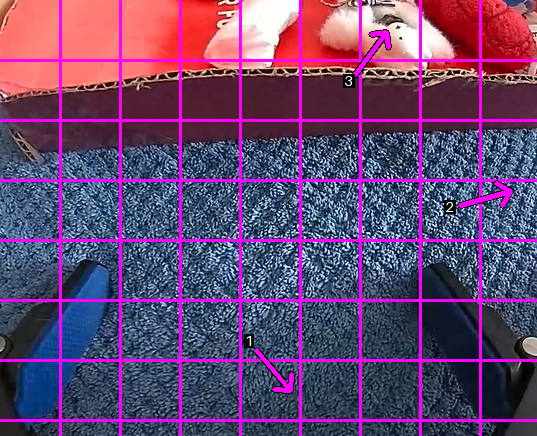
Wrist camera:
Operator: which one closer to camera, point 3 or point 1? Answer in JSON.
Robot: {"value": "point 1"}
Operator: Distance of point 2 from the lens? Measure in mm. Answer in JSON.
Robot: {"value_mm": 123}
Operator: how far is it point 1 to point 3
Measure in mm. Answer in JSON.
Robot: {"value_mm": 136}
